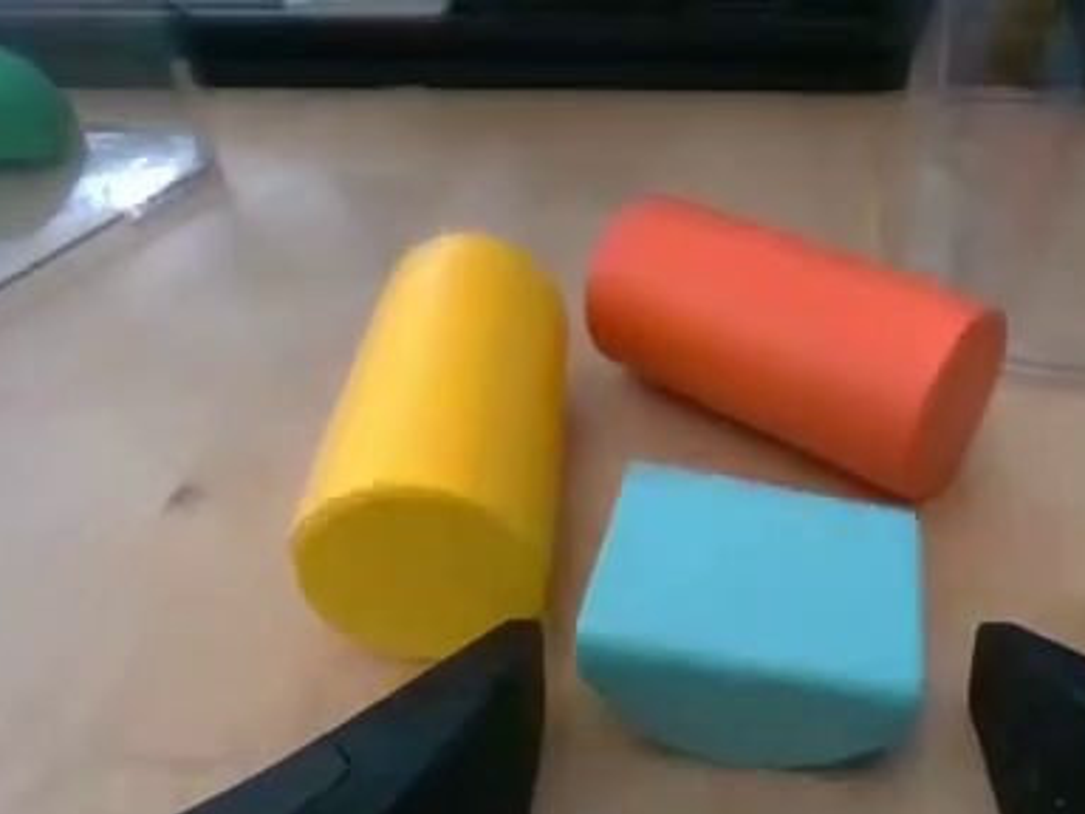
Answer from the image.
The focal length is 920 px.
Question: Dragging the mouse pointer from the orange cylinder at (795,337) to the yellow cylinder at (436,439) in this image, which way would it move, left or right?
Answer: left

Question: If the yellow cylinder at (436,439) and the light-blue half-round block at (750,614) are sorted by x with reverse=False, which ends up last, the yellow cylinder at (436,439) or the light-blue half-round block at (750,614)?
Answer: the light-blue half-round block

Question: If your eyes travel down the frame, which of the orange cylinder at (795,337) or the light-blue half-round block at (750,614) is the final one they meet?
Answer: the light-blue half-round block

